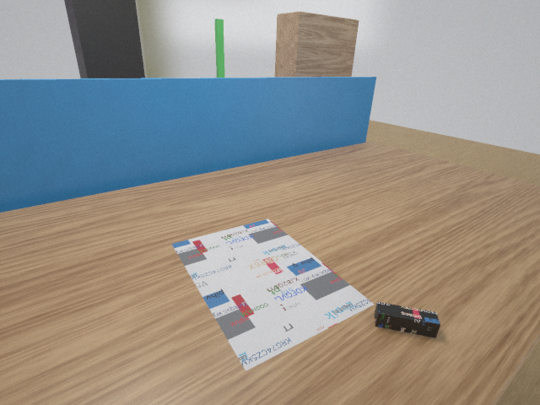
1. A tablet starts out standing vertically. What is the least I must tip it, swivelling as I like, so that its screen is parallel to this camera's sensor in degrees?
approximately 25 deg
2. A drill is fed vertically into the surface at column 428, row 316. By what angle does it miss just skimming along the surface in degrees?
approximately 90 deg
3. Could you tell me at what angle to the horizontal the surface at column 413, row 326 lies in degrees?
approximately 90 deg
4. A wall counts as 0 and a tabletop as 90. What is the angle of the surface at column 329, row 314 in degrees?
approximately 90 deg
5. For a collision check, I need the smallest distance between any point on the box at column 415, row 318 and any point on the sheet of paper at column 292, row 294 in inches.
approximately 0.5 inches
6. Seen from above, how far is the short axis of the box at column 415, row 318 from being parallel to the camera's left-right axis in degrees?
approximately 78 deg
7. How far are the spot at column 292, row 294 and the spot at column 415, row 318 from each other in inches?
approximately 6.6 inches
